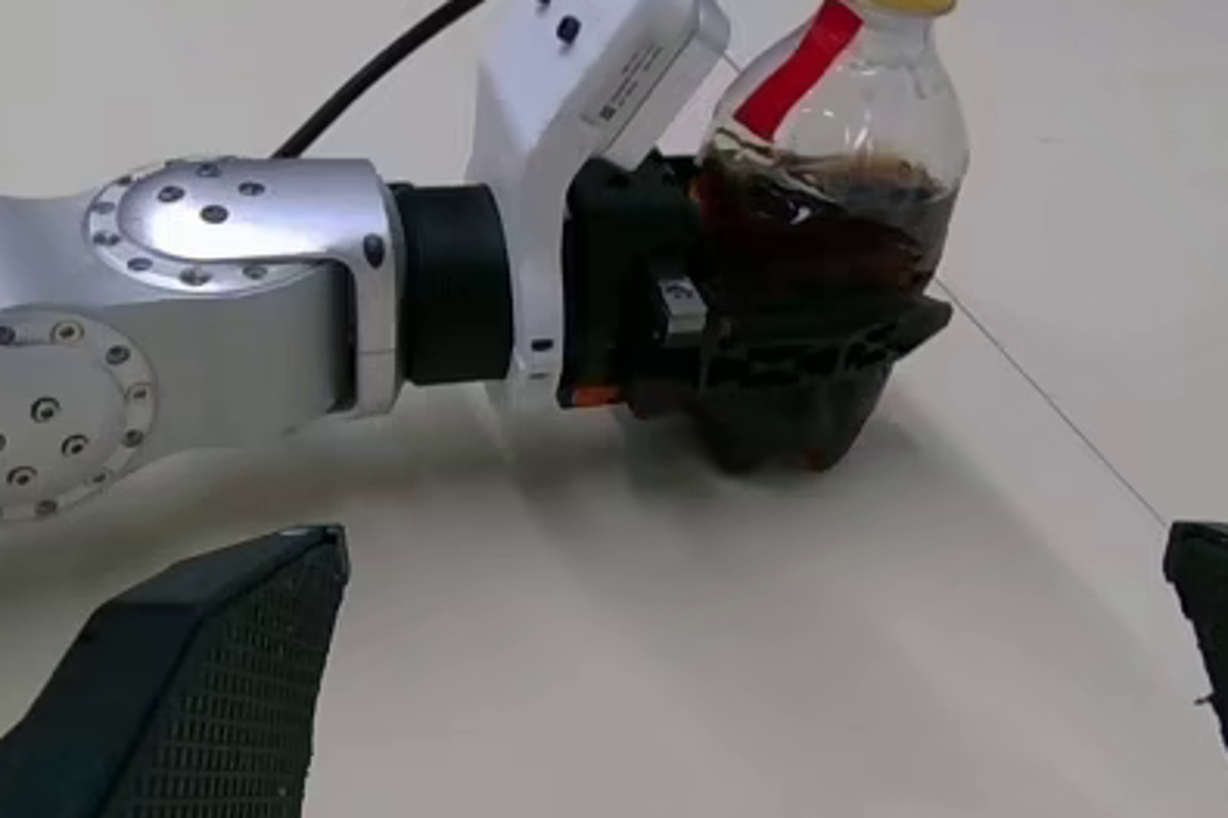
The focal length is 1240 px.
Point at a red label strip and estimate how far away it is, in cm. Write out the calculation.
Location: (831, 29)
Opposite edges: (752, 128), (847, 9)
Apparent span = sqrt((847 - 752)^2 + (128 - 9)^2) = 152 px
True span ≈ 3.5 cm
Depth = focal length * true span / apparent span = 1240 * 3.5 / 152 = 28.6 cm
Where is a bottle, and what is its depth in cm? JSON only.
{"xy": [831, 166], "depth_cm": 29.0}
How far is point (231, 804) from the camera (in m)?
0.08
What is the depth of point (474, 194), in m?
0.28
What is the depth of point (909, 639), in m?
0.32
